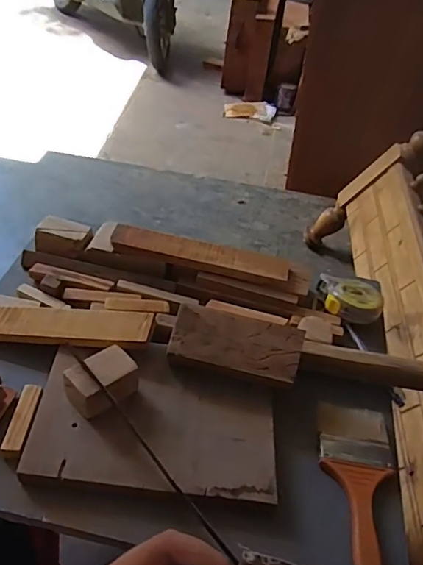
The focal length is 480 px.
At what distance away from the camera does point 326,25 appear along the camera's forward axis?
1488 millimetres

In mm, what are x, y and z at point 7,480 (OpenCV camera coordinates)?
(-173, 168, 391)

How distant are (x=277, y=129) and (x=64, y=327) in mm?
2368

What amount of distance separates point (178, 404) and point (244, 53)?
8.632 feet

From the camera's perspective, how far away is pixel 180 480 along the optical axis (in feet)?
1.29

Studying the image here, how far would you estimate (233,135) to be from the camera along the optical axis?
8.547 ft

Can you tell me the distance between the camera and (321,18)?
4.879 feet

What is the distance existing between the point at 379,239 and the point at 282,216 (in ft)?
1.64

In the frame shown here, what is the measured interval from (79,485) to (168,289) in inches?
10.11

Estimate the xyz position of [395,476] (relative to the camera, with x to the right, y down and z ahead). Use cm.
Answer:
(17.1, 18.1, 44.5)

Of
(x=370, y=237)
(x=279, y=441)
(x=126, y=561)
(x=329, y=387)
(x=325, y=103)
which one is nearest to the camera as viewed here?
(x=126, y=561)

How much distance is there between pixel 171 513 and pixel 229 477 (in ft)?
0.19

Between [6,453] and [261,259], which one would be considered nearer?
[6,453]

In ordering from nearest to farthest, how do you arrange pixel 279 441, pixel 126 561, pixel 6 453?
1. pixel 126 561
2. pixel 6 453
3. pixel 279 441

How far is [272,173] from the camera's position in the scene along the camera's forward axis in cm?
235.9

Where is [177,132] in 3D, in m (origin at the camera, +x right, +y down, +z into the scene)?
(-0.173, -0.749, 2.514)

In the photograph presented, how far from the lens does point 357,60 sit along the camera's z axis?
150.3 cm

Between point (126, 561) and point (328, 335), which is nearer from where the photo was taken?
point (126, 561)

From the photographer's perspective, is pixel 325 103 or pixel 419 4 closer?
pixel 419 4

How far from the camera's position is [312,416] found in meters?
0.47

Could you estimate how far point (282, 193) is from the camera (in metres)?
1.80

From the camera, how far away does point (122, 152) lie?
232.8cm

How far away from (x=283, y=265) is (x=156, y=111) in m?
2.15
